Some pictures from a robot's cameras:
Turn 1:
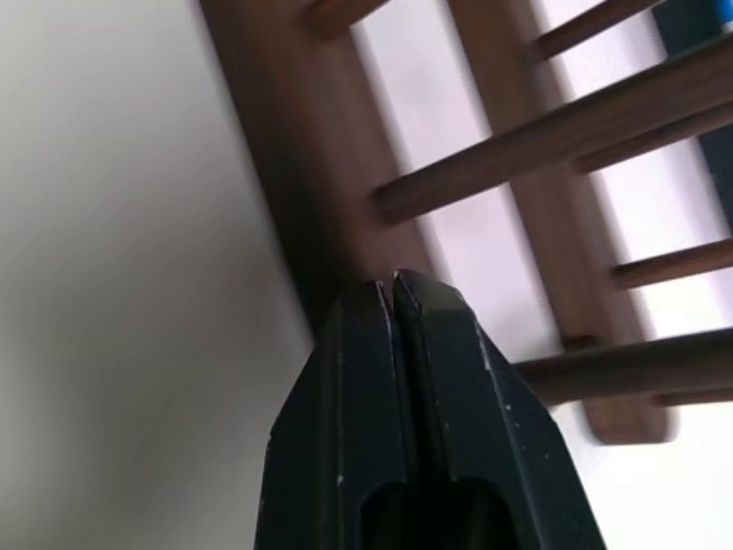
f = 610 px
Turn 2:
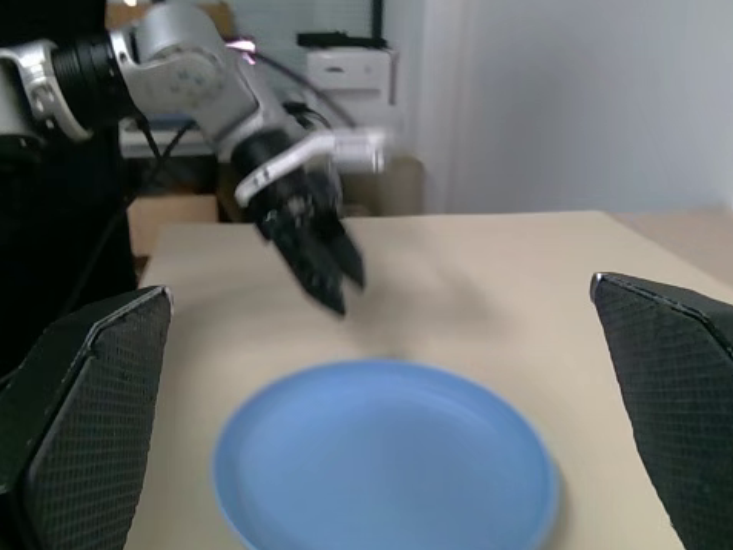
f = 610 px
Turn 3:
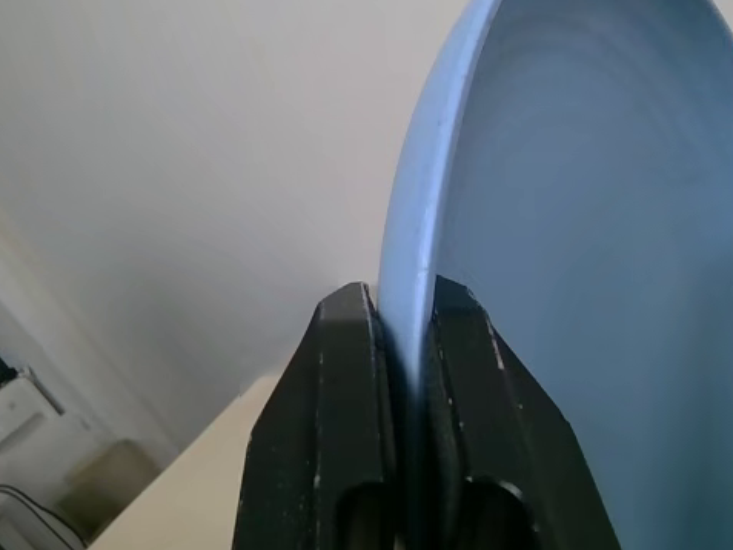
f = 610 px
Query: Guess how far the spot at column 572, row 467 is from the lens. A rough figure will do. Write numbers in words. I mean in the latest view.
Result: Sixty-four millimetres
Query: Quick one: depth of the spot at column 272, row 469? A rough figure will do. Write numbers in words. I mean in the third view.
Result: Sixty-three millimetres
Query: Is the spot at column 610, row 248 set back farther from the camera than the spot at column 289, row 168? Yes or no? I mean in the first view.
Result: Yes
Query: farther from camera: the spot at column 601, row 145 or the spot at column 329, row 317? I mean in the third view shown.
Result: The spot at column 601, row 145
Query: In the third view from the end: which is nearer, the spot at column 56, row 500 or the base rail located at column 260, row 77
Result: The spot at column 56, row 500
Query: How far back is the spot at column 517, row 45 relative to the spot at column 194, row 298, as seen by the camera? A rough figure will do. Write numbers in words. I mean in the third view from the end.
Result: Sixty-nine millimetres
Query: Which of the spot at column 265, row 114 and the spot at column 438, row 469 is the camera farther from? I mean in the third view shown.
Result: The spot at column 265, row 114
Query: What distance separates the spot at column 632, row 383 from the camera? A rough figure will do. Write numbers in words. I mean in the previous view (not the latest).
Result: Ninety-two millimetres
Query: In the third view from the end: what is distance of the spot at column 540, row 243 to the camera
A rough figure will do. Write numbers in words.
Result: One hundred seventy-six millimetres
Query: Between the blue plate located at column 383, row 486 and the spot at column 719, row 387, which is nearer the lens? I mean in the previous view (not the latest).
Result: The spot at column 719, row 387
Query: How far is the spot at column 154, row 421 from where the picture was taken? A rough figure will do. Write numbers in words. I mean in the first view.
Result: Ninety-two millimetres
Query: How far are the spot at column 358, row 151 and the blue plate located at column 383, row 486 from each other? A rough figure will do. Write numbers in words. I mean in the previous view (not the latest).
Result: Two hundred sixteen millimetres
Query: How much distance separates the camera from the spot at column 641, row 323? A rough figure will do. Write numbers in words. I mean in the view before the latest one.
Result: Eighty-nine millimetres
